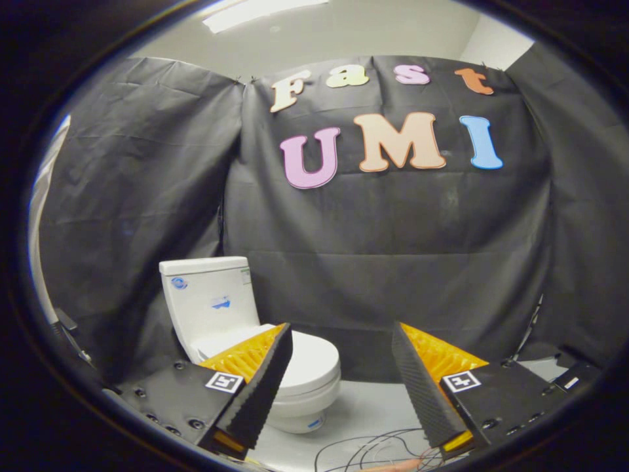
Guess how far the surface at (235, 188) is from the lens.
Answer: 101.7 centimeters
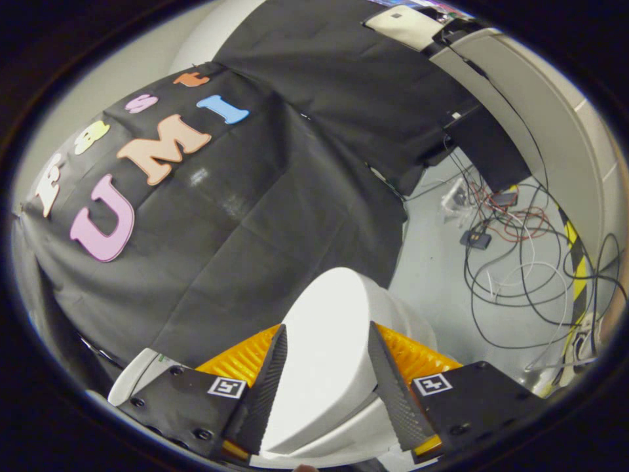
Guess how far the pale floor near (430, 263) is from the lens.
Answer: 70.9 centimeters
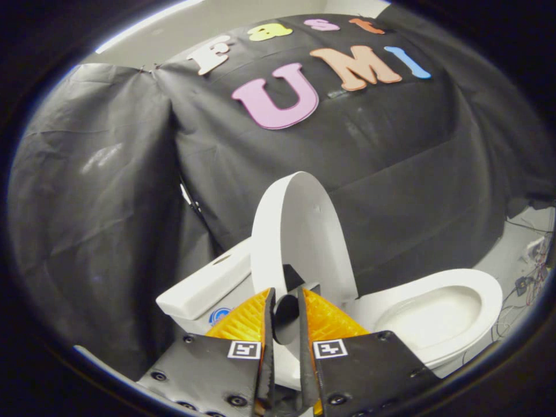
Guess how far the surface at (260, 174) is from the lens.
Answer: 66.3 centimeters
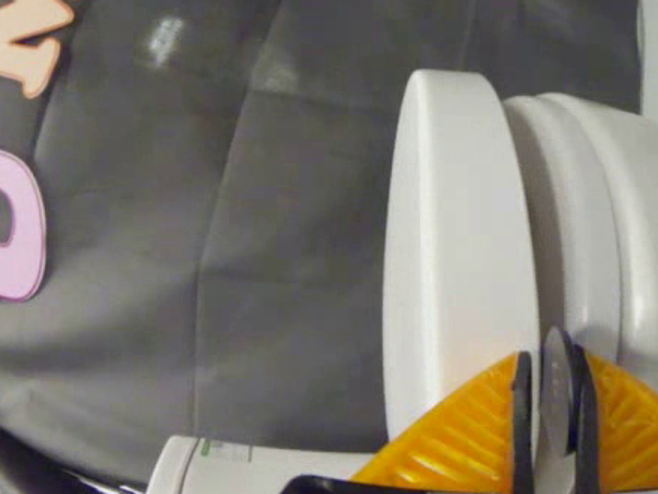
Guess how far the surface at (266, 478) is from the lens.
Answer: 45.8 centimeters
